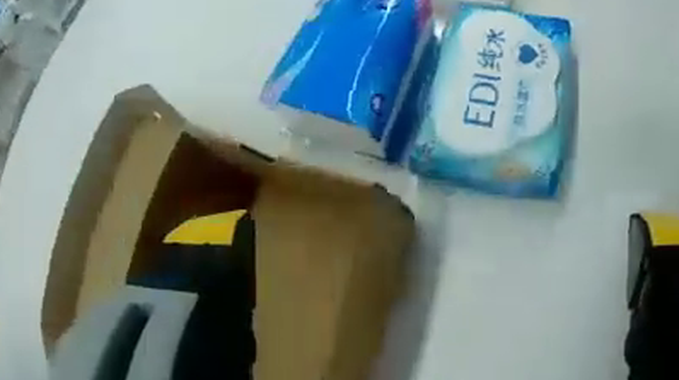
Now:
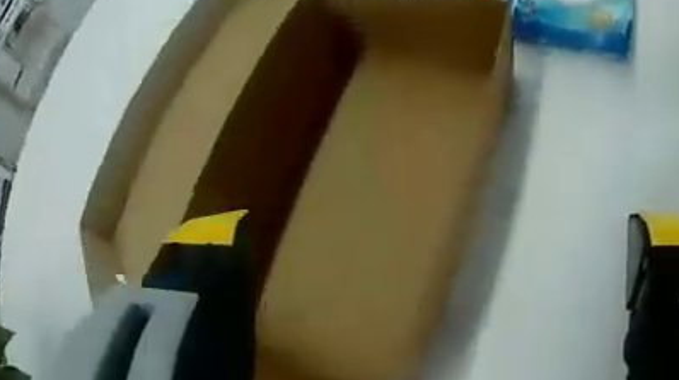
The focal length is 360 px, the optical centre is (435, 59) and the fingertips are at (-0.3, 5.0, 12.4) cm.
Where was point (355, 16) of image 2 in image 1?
[234, 163]
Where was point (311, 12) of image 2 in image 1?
[192, 159]
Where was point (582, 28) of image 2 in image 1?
[493, 178]
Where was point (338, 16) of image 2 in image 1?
[220, 160]
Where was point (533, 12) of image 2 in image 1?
[430, 161]
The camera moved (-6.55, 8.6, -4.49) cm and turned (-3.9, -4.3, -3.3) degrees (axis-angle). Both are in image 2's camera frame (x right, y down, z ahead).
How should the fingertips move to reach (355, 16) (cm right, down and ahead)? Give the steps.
Match in image 1: (234, 163)
Lens distortion: too large to triangulate
Depth by eye ~ 28.3 cm
Right of the camera ~ -6.4 cm
Down from the camera ~ -3.5 cm
Offset = (right, down, depth) - fingertips = (-6.4, -3.5, 28.3) - (-0.3, 5.0, 12.4) = (-6.1, -8.5, 15.9) cm
If I closed now, would that point be between the fingertips? no
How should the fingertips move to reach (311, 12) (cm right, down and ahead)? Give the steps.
Match in image 1: (192, 159)
Lens distortion: too large to triangulate
Depth by eye ~ 27.0 cm
Right of the camera ~ -9.7 cm
Down from the camera ~ -3.7 cm
Offset = (right, down, depth) - fingertips = (-9.7, -3.7, 27.0) - (-0.3, 5.0, 12.4) = (-9.4, -8.7, 14.6) cm
If I closed now, would that point be between the fingertips? no
